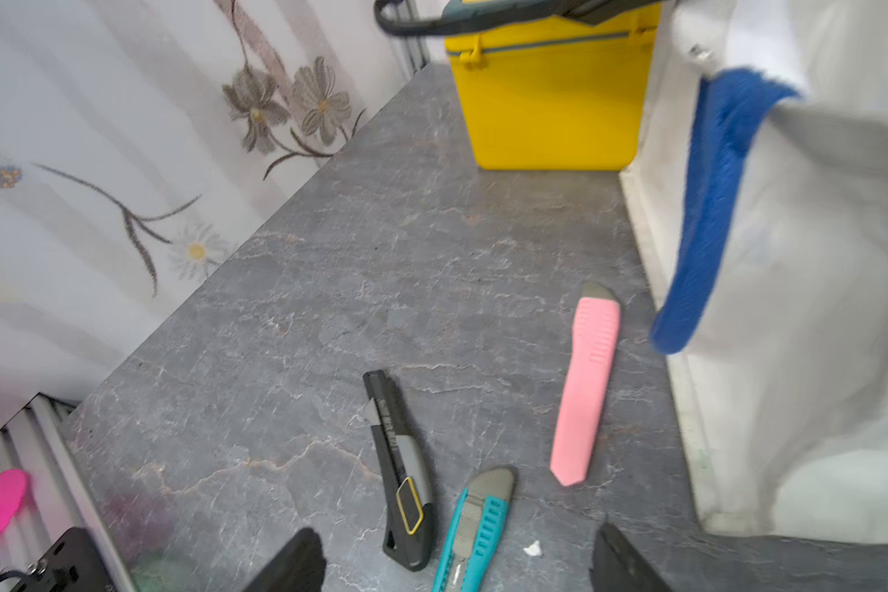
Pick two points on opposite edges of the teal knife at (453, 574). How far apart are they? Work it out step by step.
Real span ≈ 2.8 cm
Opposite edges: (438, 570), (480, 583)
Apparent span = √((480 - 438)² + (583 - 570)²) = 44 px
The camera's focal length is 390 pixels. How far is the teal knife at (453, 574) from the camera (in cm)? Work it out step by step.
Depth = focal length × real span / apparent span = 390 × 2.8 / 44 = 24.8 cm
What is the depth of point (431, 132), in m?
0.556
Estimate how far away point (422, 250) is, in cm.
43.1
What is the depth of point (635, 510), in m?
0.251
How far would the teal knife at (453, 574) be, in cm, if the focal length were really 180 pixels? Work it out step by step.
Depth = focal length × real span / apparent span = 180 × 2.8 / 44 = 11.5 cm
